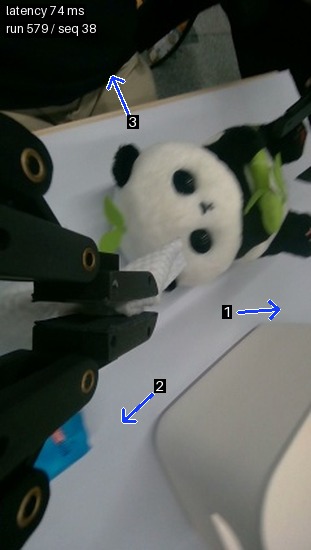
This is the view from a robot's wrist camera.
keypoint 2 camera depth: 28.8 cm
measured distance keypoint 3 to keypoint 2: 47.0 cm
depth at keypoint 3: 42.3 cm
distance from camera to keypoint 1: 45.0 cm
